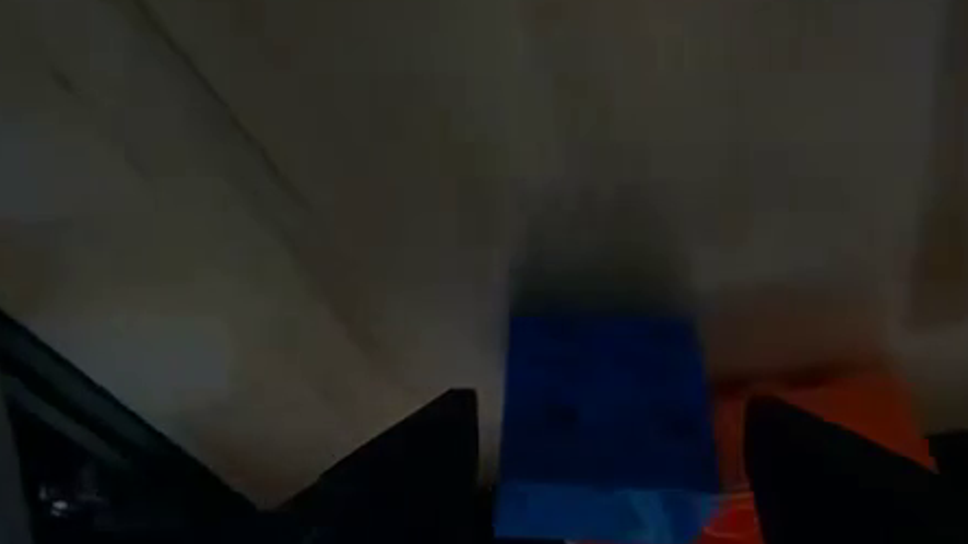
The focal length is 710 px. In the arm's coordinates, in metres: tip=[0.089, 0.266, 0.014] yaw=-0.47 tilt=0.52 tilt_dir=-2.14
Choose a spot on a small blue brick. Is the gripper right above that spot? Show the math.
Small blue brick: pixel (610, 462)
Going straight down, the gripper lands at: (620, 416)
Offset right in the picture ≈ -0.001 m
Offset up in the picture ≈ 0.002 m
Picture right, in the arm's axes = (cos(yaw), sin(yaw)) = (cos(-0.47), sin(-0.47)) = (0.892, -0.453)
Picture up, in the arm's axes = (-sin(yaw), cos(yaw)) = (0.453, 0.892)
Move = offset right · picture right + offset up · picture up = -0.001 · (0.892, -0.453) + 0.002 · (0.453, 0.892) = (0.000, 0.002) m
Target = tip + move = (0.089, 0.266) + (0.000, 0.002) = (0.089, 0.268) m
Distance to move = √(0.000² + 0.002²) = 0.002 m
Lined up (within 0.02 m)? 0.002 < 0.02, so yes
